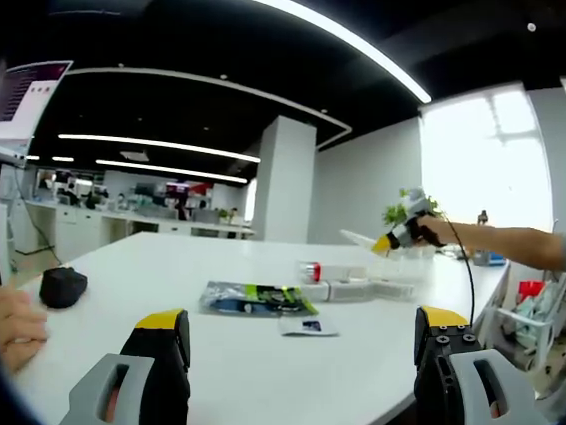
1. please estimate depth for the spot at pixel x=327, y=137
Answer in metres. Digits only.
3.94
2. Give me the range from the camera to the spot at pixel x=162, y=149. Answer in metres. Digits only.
4.60
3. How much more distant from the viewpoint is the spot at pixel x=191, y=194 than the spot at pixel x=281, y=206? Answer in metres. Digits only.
1.81
